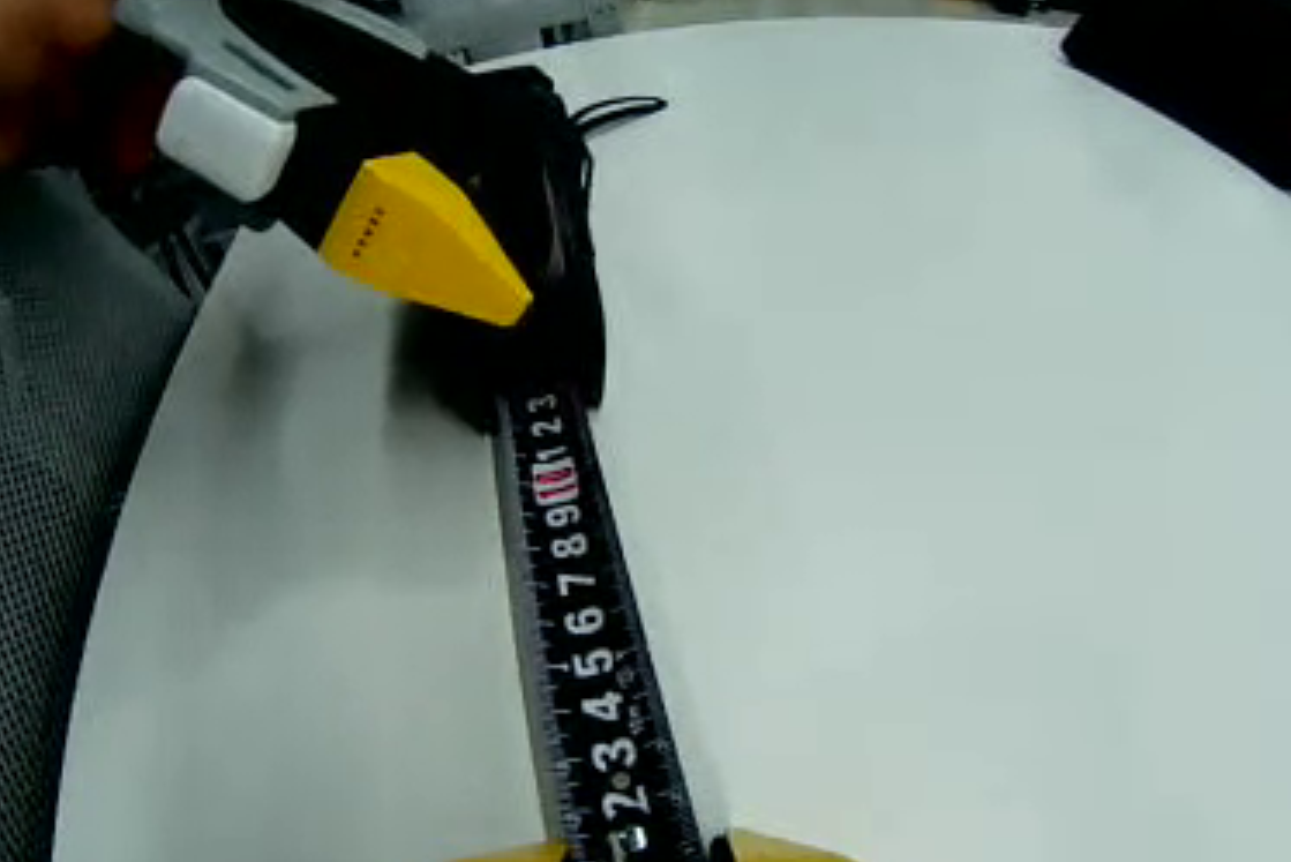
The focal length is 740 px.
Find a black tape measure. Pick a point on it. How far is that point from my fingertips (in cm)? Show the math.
Where the fingertips would meet: at (641, 831), depth ≈ 12.5 cm
Black tape measure: at (614, 787), depth ≈ 12.0 cm
Ahead = object depth - fingertip depth = 12.0 - 12.5 = -0.5 cm
Right of the fingertips ≈ -0.5 cm
Down from the fingertips ≈ -1.1 cm
Total distance = √(ahead² + right² + down²) = √((-0.5)² + (-0.5)² + (-1.1)²) = 1.3 cm
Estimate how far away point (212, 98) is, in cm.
12.9
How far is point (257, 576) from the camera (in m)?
0.18
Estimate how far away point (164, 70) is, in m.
0.13
